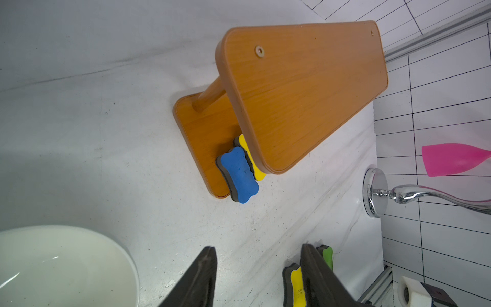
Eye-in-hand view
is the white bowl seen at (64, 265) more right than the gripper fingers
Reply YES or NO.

NO

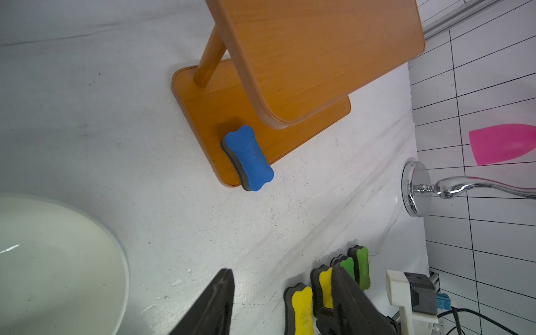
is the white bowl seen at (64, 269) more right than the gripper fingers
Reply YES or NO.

NO

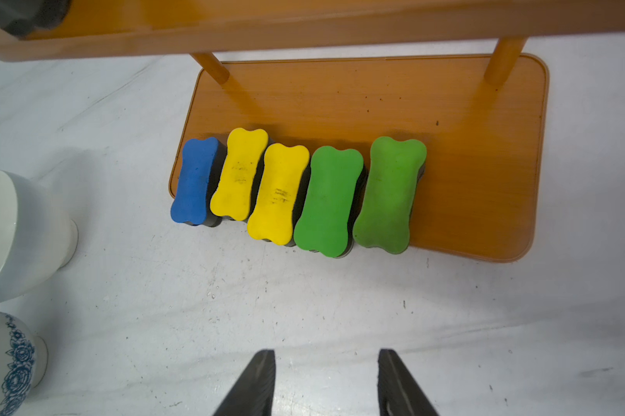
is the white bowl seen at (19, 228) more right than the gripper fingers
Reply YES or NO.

NO

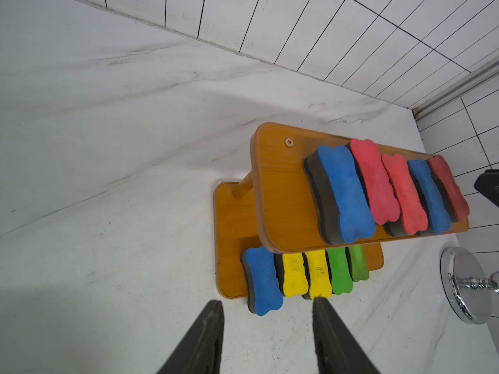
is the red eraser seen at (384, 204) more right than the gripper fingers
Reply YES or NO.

YES

